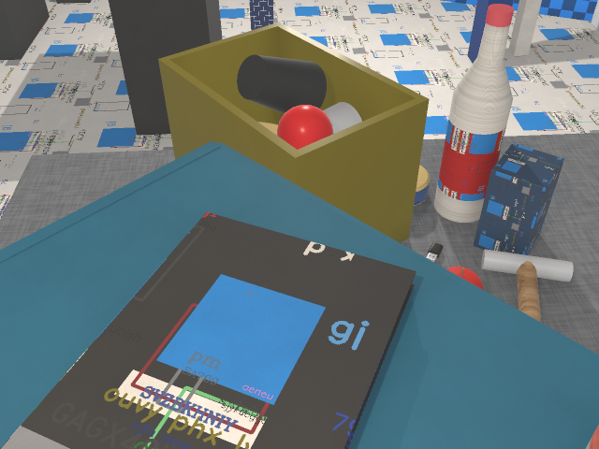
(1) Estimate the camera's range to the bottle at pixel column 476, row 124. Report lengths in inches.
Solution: 30.7
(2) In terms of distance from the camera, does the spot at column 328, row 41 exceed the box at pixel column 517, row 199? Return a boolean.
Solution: True
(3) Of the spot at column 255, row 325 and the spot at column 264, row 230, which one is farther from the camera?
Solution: spot at column 264, row 230
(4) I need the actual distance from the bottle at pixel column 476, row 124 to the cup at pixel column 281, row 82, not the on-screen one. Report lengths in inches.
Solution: 10.1
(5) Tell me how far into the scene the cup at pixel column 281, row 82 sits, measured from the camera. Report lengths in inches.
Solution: 29.3
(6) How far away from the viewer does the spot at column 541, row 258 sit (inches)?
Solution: 31.0
